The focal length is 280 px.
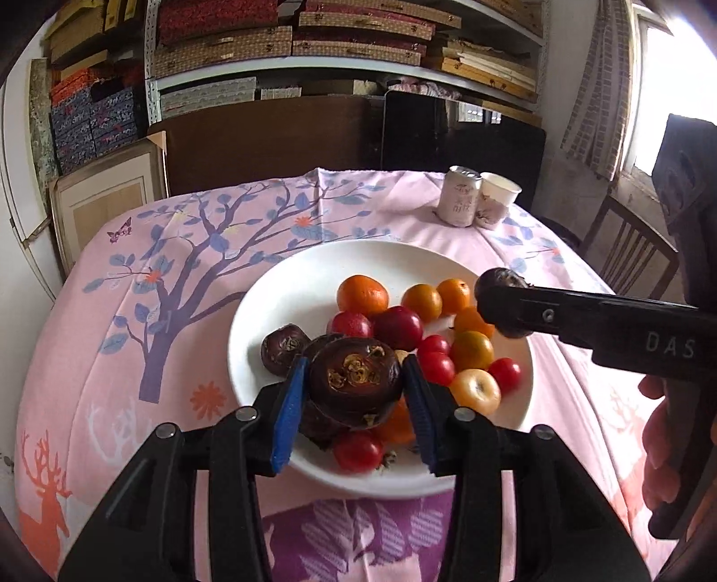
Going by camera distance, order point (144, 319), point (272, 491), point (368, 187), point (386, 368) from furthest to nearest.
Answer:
point (368, 187) → point (144, 319) → point (272, 491) → point (386, 368)

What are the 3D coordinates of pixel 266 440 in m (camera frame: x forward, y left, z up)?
(0.069, 0.026, -0.043)

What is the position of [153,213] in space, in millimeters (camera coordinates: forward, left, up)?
(395, 372, 151)

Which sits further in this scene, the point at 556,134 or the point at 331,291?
the point at 556,134

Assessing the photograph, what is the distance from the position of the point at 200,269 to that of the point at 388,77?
1192 mm

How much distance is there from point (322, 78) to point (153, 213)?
949mm

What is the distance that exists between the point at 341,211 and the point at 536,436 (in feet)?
1.339

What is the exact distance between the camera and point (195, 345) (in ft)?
0.738

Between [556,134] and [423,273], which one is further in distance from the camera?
[556,134]

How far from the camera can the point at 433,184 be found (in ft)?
1.802

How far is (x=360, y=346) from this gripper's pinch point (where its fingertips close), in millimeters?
19

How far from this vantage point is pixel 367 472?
0.146 m

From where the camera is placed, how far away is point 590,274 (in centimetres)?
34.7

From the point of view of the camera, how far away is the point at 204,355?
0.720 feet

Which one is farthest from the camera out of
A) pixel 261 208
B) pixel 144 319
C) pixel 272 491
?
pixel 261 208

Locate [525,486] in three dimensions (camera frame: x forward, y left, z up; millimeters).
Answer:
(51, -47, -53)

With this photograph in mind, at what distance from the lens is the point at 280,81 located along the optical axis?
33.97 inches

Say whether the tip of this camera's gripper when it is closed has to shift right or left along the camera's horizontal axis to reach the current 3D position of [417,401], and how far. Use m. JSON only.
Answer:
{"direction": "right", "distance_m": 0.023}

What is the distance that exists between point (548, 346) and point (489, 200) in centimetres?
26.0

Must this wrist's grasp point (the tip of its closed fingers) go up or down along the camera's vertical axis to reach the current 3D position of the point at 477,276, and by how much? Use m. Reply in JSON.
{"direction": "up", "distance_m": 0.055}

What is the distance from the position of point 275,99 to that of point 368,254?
0.922 m

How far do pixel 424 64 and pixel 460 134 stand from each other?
1.210 feet

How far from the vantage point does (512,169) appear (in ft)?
3.775

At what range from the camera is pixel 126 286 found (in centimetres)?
26.9

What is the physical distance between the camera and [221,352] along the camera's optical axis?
224mm

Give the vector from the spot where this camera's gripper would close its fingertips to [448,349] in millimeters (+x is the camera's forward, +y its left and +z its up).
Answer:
(74, -73, -8)

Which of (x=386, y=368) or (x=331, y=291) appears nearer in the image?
(x=386, y=368)
